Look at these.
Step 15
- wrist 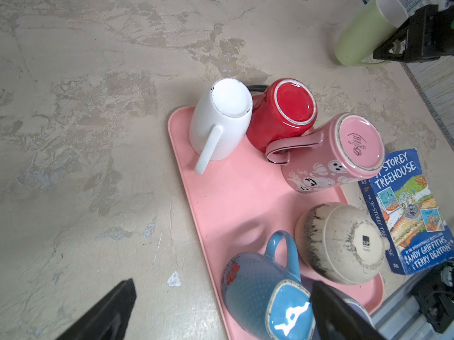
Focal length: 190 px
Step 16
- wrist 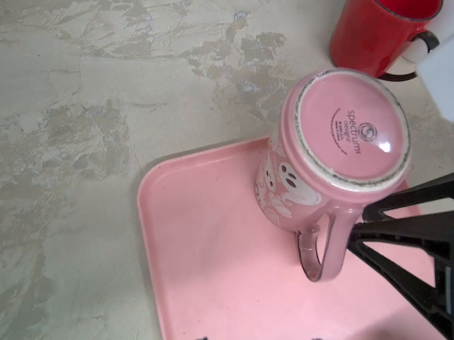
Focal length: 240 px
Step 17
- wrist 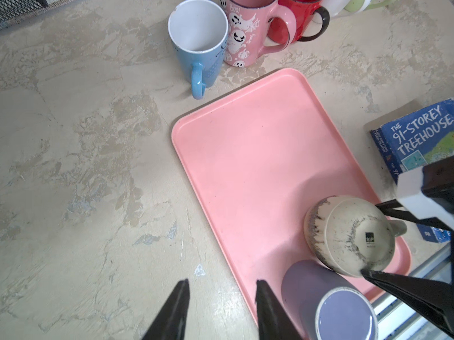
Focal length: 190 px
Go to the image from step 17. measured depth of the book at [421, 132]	32.8 centimetres.
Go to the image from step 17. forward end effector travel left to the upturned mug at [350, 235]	11.0 centimetres.
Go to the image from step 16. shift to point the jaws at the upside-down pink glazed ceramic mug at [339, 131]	4.9 centimetres to the right and 5.3 centimetres up.
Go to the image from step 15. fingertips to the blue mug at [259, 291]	12.1 centimetres.
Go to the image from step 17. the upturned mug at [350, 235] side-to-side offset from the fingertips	16.1 centimetres to the right.
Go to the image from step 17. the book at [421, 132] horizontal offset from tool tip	34.7 centimetres to the right.
